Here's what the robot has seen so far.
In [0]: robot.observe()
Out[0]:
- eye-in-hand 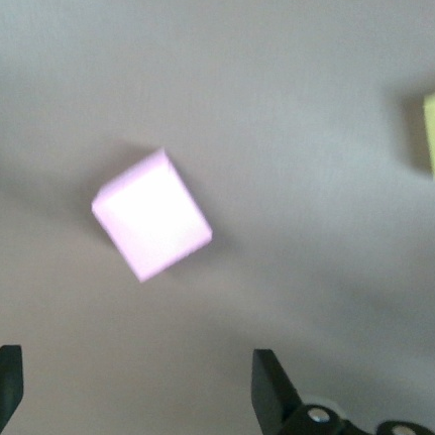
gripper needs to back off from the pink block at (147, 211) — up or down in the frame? down
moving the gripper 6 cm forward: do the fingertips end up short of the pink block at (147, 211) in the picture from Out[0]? yep
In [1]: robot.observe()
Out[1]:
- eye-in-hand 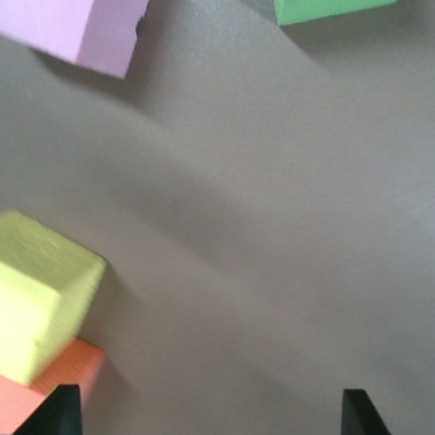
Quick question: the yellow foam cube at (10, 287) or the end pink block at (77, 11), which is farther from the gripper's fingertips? end pink block
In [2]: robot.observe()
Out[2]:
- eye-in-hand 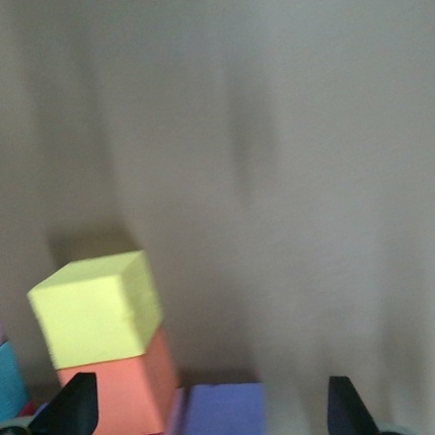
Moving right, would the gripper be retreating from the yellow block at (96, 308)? yep
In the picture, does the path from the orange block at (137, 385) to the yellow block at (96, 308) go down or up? up
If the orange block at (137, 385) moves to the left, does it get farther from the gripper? yep
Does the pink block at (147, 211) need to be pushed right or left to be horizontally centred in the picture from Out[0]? right
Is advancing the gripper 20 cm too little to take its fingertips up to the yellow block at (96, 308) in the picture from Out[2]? nope
